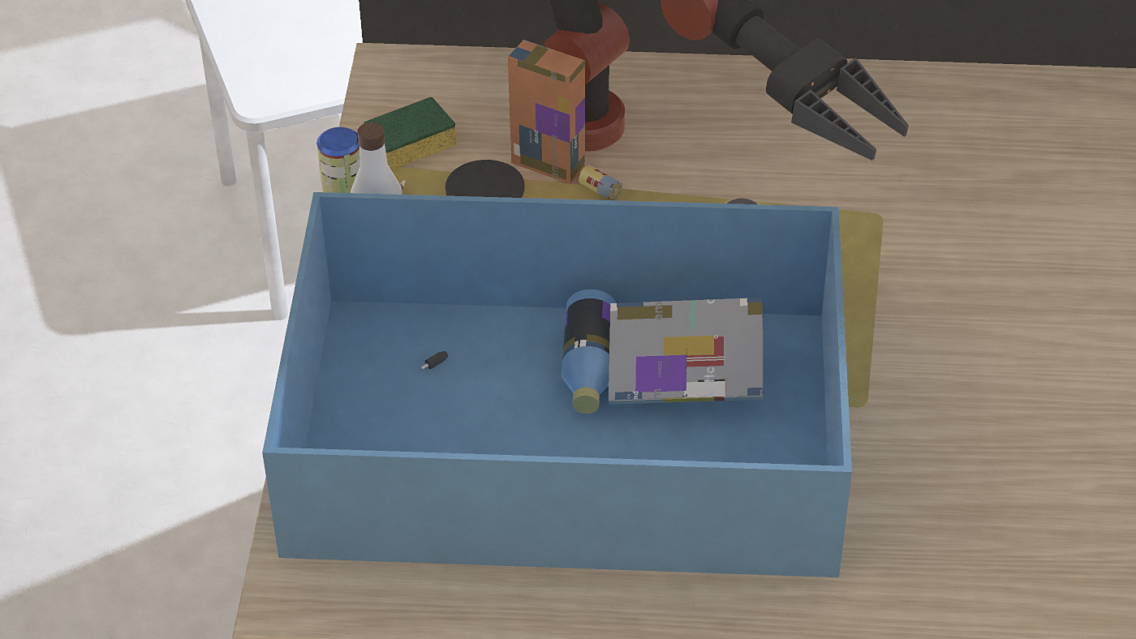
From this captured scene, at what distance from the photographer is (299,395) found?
2484 millimetres

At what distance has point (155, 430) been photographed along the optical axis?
3805 millimetres

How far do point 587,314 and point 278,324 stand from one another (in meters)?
1.480

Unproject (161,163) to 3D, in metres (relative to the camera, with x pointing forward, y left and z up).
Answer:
(4.290, 0.772, 0.296)

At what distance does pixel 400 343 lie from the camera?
2653mm

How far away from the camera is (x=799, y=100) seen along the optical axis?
2.609 m

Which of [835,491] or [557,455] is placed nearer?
[835,491]

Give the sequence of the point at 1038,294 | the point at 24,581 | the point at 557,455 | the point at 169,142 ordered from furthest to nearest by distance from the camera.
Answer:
the point at 169,142
the point at 24,581
the point at 1038,294
the point at 557,455

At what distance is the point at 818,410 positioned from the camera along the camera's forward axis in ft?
8.434

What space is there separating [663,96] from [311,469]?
2.893ft

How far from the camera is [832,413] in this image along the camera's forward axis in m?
2.458

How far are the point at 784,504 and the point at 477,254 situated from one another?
526 mm

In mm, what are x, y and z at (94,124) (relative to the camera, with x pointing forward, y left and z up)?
(4373, 916, 377)

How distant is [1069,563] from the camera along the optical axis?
2.416m

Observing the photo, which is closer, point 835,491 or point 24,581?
point 835,491

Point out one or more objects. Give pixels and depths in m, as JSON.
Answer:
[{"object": "book", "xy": [686, 351], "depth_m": 2.544}, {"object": "battery", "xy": [600, 182], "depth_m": 2.821}]

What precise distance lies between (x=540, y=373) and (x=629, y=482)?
33.5 cm

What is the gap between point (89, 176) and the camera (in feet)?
13.993
